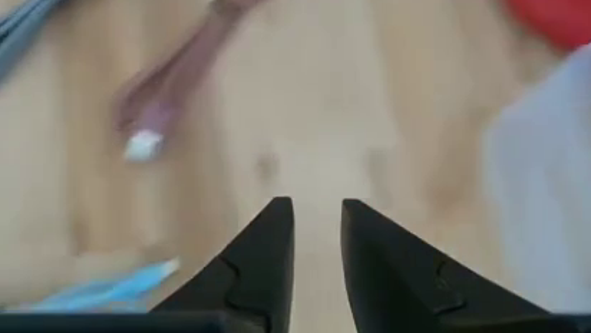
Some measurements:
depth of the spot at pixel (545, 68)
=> 10.0 inches
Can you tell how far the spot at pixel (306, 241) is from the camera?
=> 9.1 inches
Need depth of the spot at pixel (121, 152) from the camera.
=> 8.8 inches
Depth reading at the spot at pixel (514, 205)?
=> 9.6 inches
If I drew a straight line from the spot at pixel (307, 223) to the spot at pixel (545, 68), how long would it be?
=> 6.0 inches
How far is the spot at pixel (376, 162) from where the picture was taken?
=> 9.3 inches
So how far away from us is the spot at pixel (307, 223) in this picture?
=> 9.1 inches
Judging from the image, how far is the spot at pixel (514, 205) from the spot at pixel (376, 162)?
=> 2.9 inches
